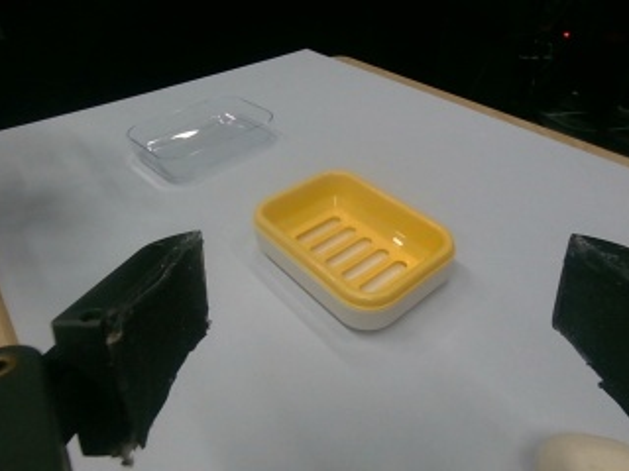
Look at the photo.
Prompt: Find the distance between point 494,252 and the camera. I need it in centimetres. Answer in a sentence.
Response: The depth of point 494,252 is 32.3 centimetres.

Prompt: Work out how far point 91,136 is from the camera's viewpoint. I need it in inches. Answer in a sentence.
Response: The camera sees point 91,136 at a depth of 19.6 inches.

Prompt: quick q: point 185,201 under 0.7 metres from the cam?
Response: Yes.

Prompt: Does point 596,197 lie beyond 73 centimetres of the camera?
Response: No.

